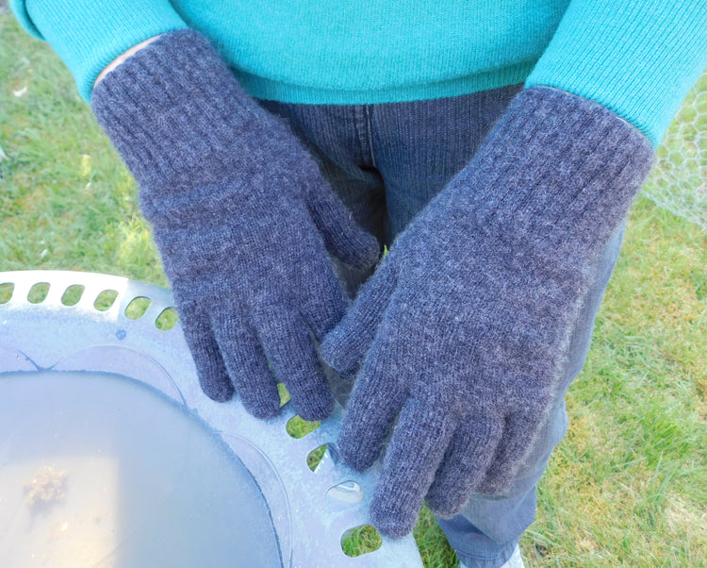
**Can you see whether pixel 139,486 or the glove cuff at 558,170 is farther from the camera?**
pixel 139,486

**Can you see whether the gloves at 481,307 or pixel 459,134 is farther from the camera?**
pixel 459,134

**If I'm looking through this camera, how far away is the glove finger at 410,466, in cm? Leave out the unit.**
49.7

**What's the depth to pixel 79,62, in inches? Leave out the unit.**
21.3

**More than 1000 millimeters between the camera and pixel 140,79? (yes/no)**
no

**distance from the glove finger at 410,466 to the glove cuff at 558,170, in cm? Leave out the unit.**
17.3

